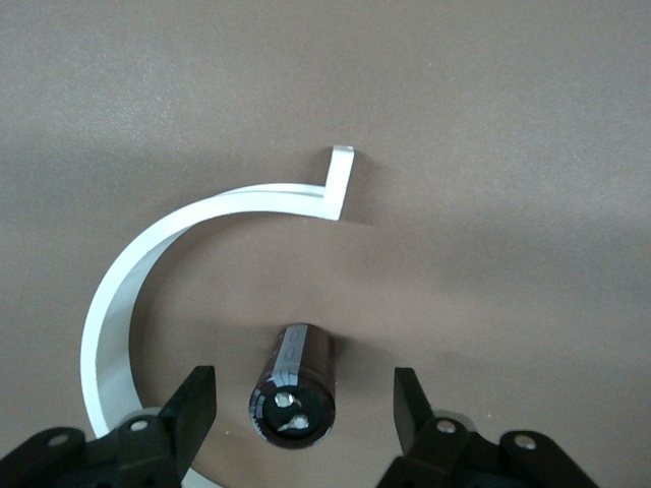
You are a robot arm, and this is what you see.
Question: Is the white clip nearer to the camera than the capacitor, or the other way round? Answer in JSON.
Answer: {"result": "capacitor"}

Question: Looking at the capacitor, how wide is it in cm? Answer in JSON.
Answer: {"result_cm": 2.7}

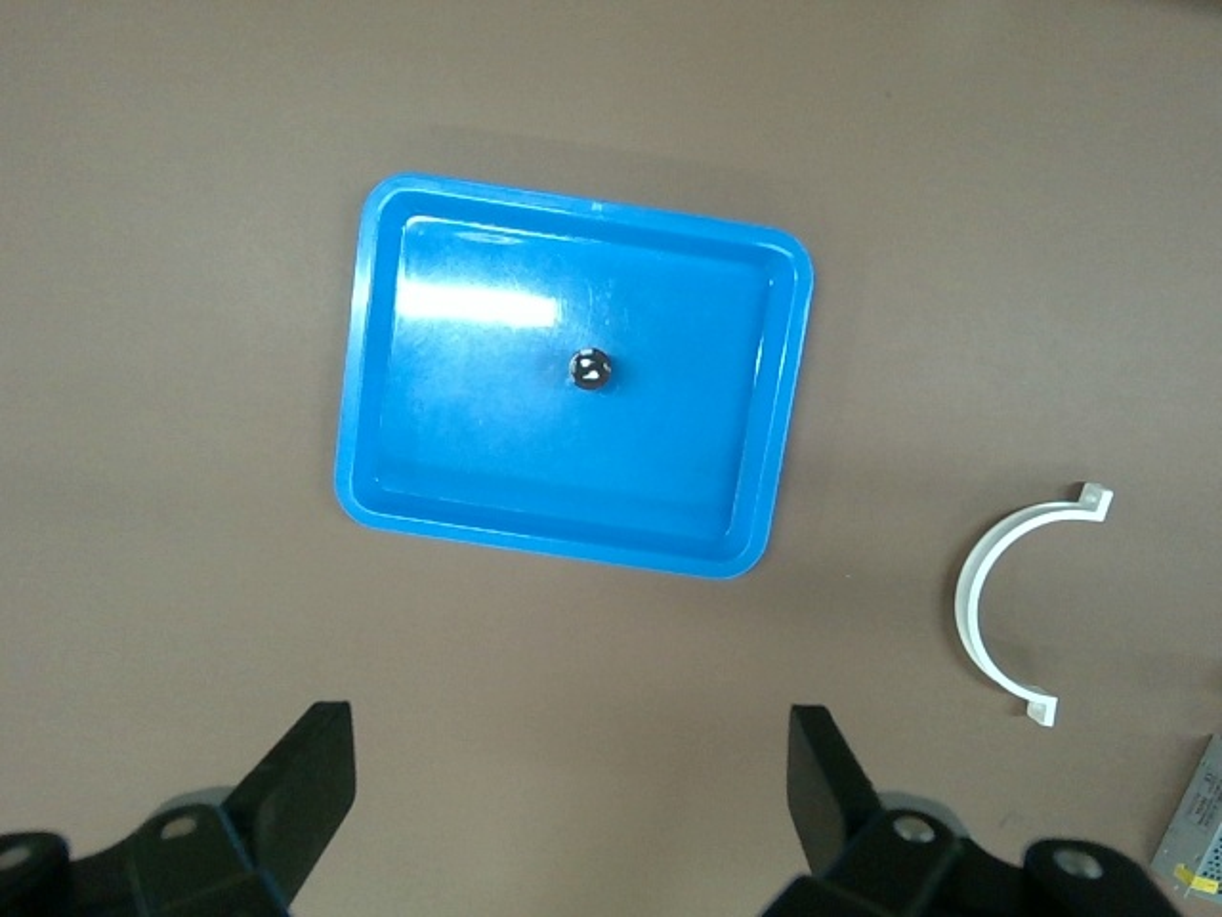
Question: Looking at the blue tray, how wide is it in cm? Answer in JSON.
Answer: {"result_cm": 33.6}

